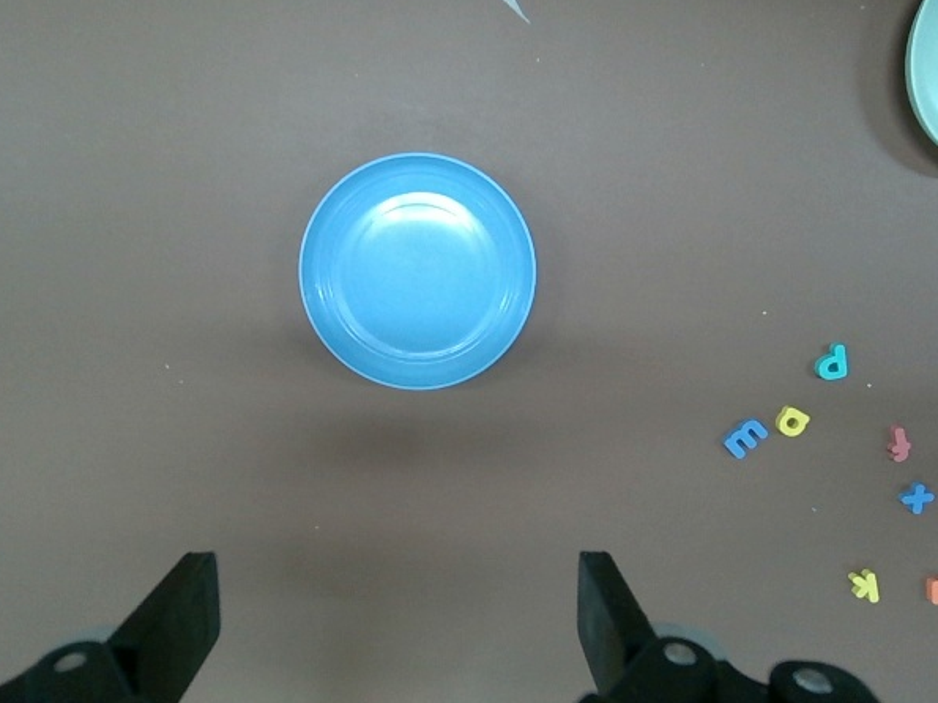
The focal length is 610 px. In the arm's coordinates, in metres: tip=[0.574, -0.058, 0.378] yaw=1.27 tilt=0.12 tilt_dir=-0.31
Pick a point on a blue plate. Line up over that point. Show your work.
Blue plate: at (418, 252)
Going straight down, the gripper lands at: (426, 314)
Gap right in the picture ≈ -0.006 m
Gap up in the picture ≈ 0.054 m
Picture right, in the arm's axes = (cos(yaw), sin(yaw)) = (cos(1.27), sin(1.27)) = (0.296, 0.955)
Picture up, in the arm's axes = (-sin(yaw), cos(yaw)) = (-0.955, 0.296)
Move = gap right * picture right + gap up * picture up = -0.006 * (0.296, 0.955) + 0.054 * (-0.955, 0.296) = (-0.053, 0.010) m
Target = tip + move = (0.574, -0.058) + (-0.053, 0.010) = (0.521, -0.048) m
Distance to move = sqrt((-0.053)^2 + 0.010^2) = 0.054 m
Lined up before the move (within 0.02 m)? 0.054 >= 0.02, so no
